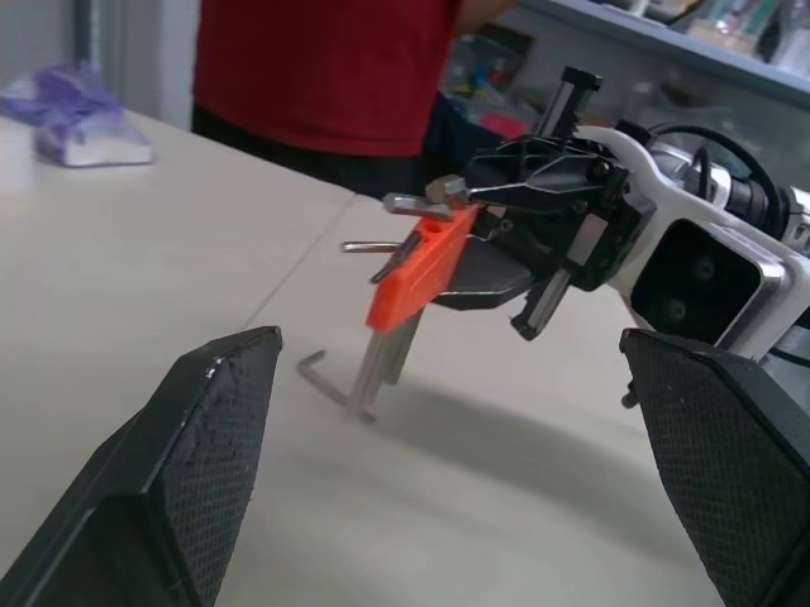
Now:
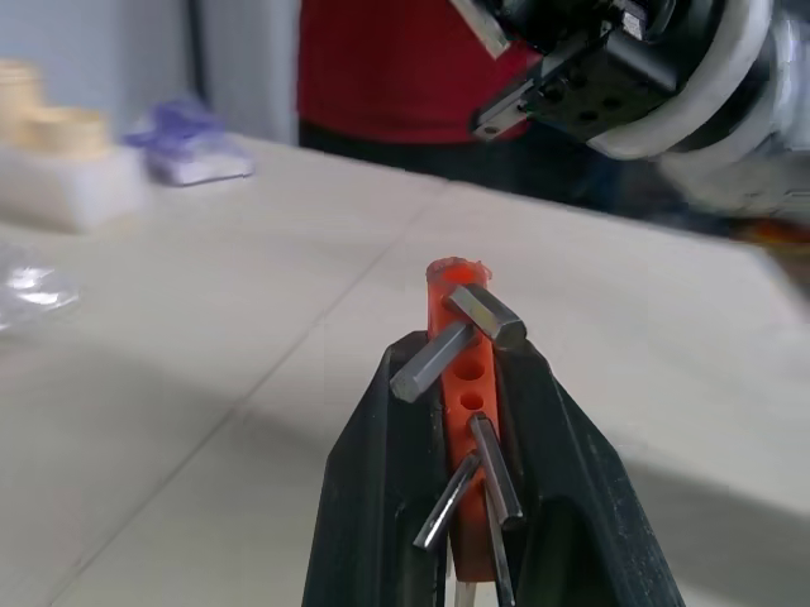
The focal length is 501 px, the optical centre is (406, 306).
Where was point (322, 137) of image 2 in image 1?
[221, 128]
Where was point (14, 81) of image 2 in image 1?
out of view
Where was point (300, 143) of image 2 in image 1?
[195, 128]
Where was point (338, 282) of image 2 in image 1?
[255, 294]
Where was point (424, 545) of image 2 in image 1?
on the gripper
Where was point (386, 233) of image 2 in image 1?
[299, 244]
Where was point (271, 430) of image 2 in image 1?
hidden
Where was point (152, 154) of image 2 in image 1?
[38, 127]
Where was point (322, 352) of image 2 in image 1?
hidden
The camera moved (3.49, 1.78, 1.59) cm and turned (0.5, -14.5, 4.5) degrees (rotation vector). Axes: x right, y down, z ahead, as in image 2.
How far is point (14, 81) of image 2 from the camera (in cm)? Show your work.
Same point in image 1: out of view, so can't triangulate
Estimated depth ≈ 38.5 cm
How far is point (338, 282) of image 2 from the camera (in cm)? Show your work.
Same point in image 1: (255, 294)
Lens distortion: small
Corrected for the turn = (255, 294) rotated by (-0.5, 14.5, -4.5) degrees = (386, 305)
Parallax in x = 386 − 338 = 48 px
Pixels from centre = 386 − 406 = -20 px
Depth = (focal length × move right − pixels from centre × move ahead) ÷ parallax = (501 × 3.49 − (-20) × 1.59) ÷ 48 = (1748.49 − (-31.8)) ÷ 48 = 1780.29 ÷ 48 = 37.1 cm
